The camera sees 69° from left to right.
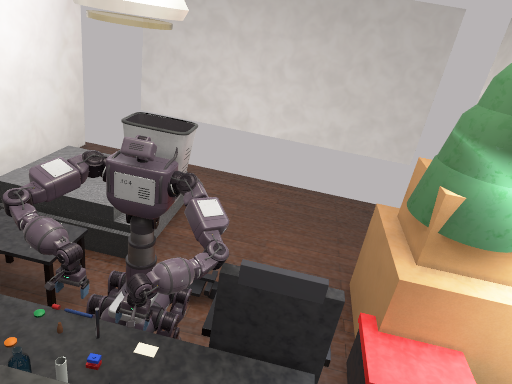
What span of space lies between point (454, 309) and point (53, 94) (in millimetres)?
4714

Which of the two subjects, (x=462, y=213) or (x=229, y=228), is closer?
(x=462, y=213)

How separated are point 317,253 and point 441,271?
161.9 centimetres

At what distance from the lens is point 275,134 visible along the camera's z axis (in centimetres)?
732.2

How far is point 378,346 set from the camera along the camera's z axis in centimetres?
223.6

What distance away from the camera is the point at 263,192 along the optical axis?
4975 mm

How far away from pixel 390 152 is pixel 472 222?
5225mm

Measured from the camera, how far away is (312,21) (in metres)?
6.43

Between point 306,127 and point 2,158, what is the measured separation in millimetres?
4924

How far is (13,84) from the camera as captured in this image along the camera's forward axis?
12.850 feet

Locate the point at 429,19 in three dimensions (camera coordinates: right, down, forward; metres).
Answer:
(2.833, -2.817, 6.133)

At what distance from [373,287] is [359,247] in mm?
1461

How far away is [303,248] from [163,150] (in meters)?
2.41

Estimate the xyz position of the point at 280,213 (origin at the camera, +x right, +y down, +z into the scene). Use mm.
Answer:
(295, 259, 4516)

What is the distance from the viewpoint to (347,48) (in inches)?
256.07

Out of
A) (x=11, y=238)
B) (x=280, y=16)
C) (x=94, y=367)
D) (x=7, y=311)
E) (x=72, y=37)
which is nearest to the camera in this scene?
(x=94, y=367)

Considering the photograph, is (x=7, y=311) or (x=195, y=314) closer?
(x=7, y=311)

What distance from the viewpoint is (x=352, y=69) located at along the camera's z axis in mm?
6625

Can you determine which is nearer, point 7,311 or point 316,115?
point 7,311

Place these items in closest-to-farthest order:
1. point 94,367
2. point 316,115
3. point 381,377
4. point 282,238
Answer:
point 94,367 < point 381,377 < point 282,238 < point 316,115

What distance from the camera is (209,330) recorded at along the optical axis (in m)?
1.85

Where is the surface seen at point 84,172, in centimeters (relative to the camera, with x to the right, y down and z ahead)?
(-77.6, -8.8, 169.9)

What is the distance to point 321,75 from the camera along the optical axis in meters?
6.75
